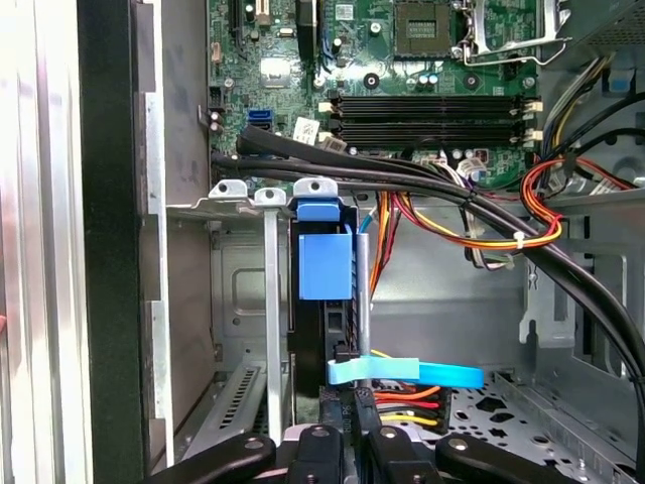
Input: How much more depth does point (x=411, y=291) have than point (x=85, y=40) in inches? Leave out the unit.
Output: 7.1
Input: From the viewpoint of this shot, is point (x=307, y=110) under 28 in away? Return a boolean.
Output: True
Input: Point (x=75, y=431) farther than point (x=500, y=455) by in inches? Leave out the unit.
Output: 8.6
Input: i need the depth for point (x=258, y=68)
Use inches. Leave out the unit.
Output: 11.5
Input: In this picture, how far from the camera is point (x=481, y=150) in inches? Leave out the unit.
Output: 11.5
